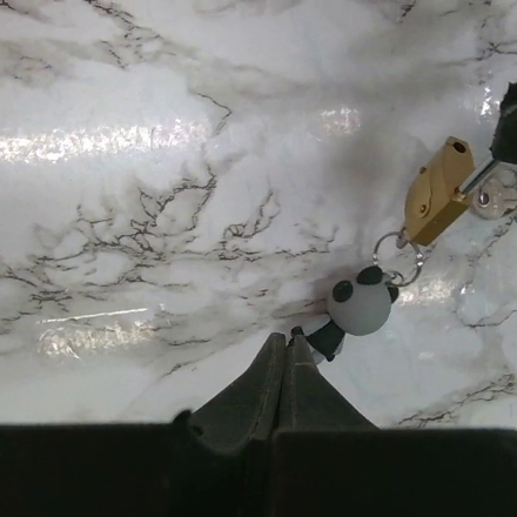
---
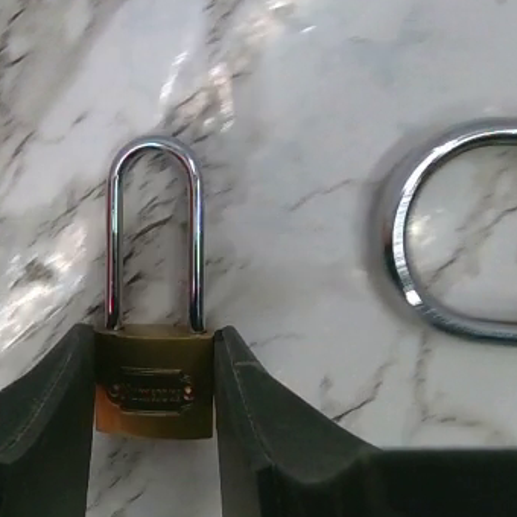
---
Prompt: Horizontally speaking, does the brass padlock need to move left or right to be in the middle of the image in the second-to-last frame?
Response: left

